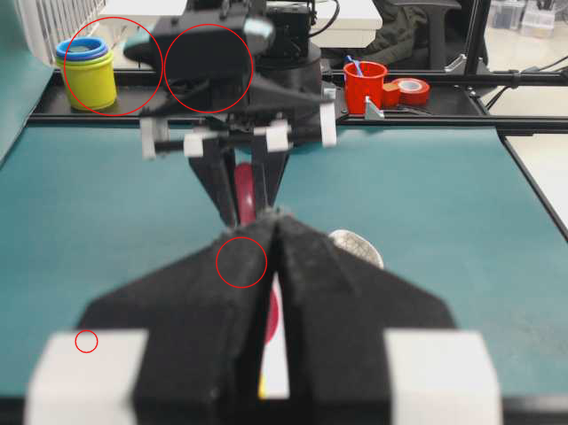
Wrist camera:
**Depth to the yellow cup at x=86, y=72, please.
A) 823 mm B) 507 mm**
A

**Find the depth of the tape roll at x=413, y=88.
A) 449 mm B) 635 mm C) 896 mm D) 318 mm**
C

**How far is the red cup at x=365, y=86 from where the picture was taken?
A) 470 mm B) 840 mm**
B

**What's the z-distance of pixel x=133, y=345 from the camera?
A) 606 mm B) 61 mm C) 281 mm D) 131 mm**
B

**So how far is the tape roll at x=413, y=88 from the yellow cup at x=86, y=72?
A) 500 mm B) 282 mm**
A

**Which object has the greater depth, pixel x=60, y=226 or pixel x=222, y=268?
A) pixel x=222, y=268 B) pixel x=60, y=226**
B

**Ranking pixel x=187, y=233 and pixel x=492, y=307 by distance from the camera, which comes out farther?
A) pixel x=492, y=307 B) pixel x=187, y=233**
B

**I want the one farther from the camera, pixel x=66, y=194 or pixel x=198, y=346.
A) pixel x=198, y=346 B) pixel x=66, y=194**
B

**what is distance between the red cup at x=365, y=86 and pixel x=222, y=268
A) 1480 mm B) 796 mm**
B

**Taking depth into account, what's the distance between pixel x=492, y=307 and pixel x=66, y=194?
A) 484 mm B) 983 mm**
A

